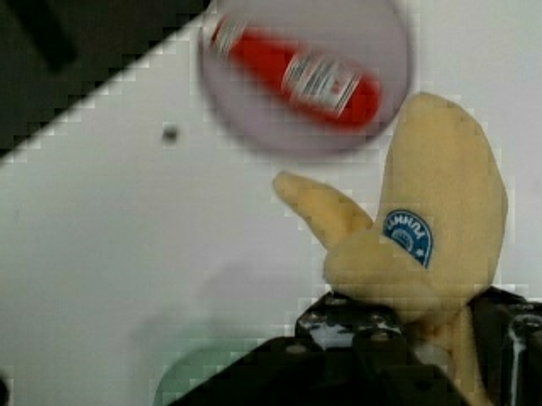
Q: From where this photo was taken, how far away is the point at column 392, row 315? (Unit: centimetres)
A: approx. 12.7 centimetres
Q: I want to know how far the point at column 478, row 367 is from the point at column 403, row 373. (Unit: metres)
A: approx. 0.069 metres
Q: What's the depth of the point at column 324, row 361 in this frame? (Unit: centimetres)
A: approx. 11.2 centimetres
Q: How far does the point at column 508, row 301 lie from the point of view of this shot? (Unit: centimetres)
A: approx. 13.5 centimetres
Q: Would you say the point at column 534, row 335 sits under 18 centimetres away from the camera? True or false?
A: true
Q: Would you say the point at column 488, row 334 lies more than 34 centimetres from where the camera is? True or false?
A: false
